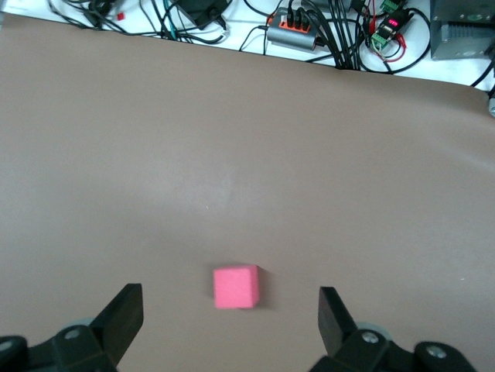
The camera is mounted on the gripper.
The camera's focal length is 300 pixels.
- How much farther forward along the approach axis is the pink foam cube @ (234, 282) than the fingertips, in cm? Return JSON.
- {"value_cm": 29.9}
